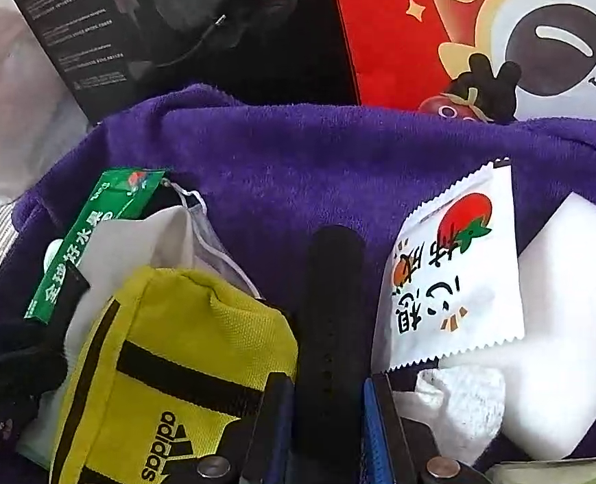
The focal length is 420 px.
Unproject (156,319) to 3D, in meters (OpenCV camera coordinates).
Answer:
(-0.043, 0.023, 0.121)

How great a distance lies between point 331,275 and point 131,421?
0.083m

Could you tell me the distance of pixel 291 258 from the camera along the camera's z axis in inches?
7.05

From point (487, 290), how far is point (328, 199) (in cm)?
9.8

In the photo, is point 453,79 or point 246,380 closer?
point 246,380

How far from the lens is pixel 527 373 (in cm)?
9.8

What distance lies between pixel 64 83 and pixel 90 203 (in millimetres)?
122

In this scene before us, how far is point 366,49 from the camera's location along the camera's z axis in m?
0.168

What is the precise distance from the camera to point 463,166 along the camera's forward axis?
0.162 m

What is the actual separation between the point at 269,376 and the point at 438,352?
0.049m

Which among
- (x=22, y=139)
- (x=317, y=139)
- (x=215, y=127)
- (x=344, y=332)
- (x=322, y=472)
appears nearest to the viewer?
(x=322, y=472)

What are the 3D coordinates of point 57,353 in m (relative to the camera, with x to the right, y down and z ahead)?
(-0.097, 0.042, 0.144)

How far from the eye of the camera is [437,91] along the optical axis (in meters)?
0.163

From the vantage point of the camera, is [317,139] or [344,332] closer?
[344,332]

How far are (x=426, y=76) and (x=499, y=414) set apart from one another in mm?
133

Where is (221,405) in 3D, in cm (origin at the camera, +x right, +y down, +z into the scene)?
(-2.4, 4.9, 12.0)

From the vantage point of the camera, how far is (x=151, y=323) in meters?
0.121

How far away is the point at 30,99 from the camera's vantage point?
256mm

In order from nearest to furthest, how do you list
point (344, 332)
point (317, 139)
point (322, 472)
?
point (322, 472)
point (344, 332)
point (317, 139)

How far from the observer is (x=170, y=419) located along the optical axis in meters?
0.119

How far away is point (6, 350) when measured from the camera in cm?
14.1

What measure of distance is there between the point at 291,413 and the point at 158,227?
8.0cm
